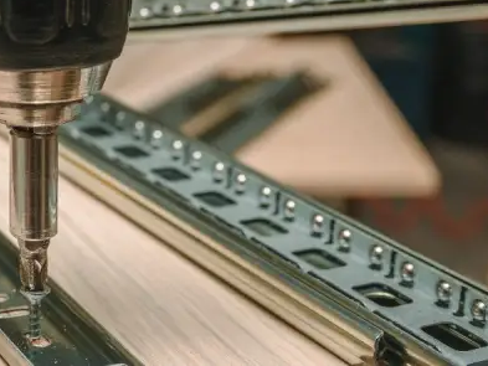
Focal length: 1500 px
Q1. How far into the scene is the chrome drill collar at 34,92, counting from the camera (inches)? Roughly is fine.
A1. Approx. 12 inches

